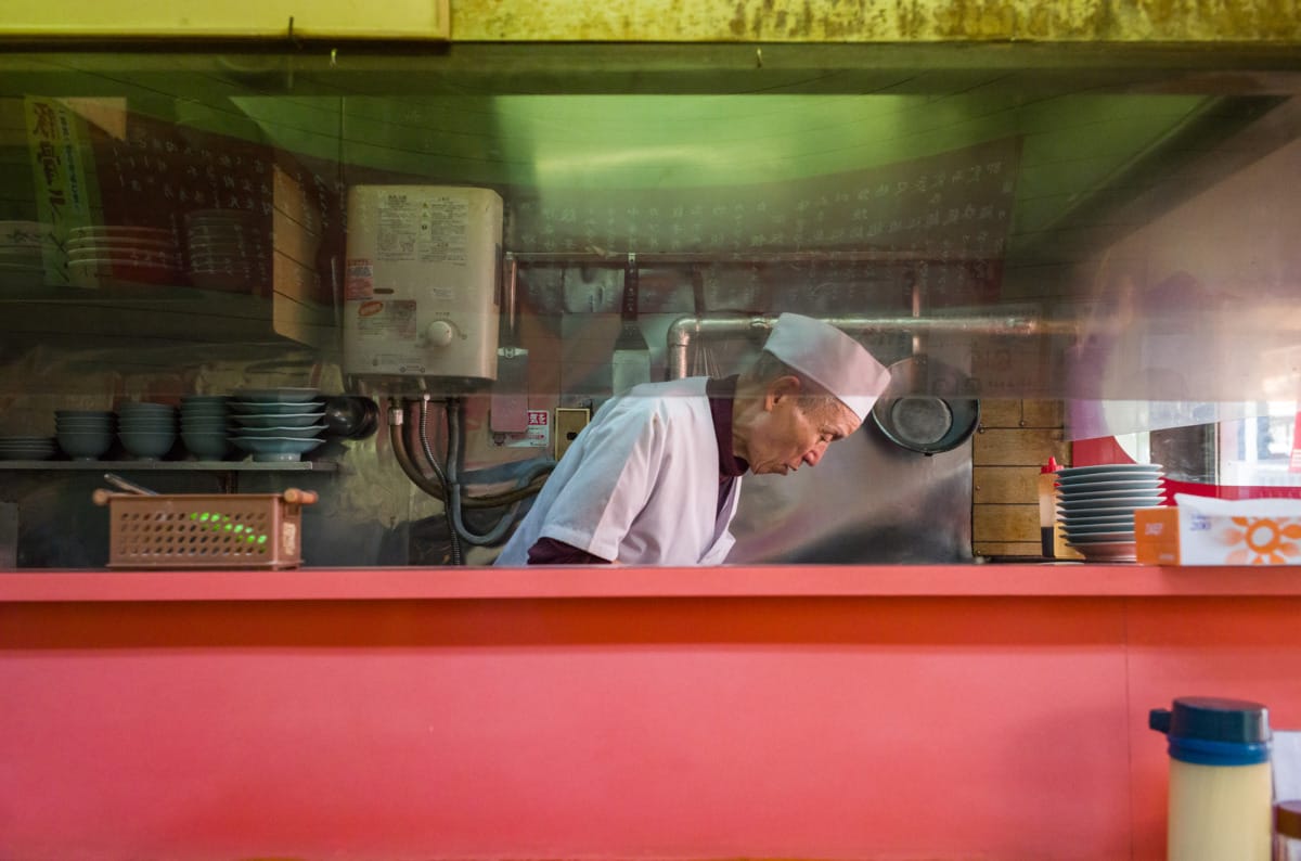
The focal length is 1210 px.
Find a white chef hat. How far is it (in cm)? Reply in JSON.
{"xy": [828, 360], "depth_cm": 248.9}
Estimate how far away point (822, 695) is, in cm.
210.3
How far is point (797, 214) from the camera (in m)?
2.400
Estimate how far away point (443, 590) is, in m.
2.077
